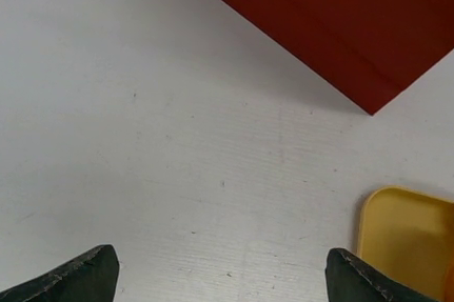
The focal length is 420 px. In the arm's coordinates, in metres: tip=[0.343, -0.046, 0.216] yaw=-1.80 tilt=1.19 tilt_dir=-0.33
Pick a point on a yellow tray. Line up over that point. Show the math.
Yellow tray: at (409, 232)
Going straight down, the gripper lands at: (169, 299)
Gap right in the image: about 0.227 m
Gap up in the image: about 0.069 m
Image right, in the arm's axes = (cos(yaw), sin(yaw)) = (cos(-1.80), sin(-1.80)) = (-0.227, -0.974)
Image up, in the arm's axes = (-sin(yaw), cos(yaw)) = (0.974, -0.227)
Move = gap right * image right + gap up * image up = 0.227 * (-0.227, -0.974) + 0.069 * (0.974, -0.227) = (0.016, -0.237) m
New position = tip + move = (0.343, -0.046) + (0.016, -0.237) = (0.359, -0.283) m
Distance to move = sqrt(0.016^2 + (-0.237)^2) = 0.238 m
Lined up before the move (within 0.02 m)? 0.238 >= 0.02, so no
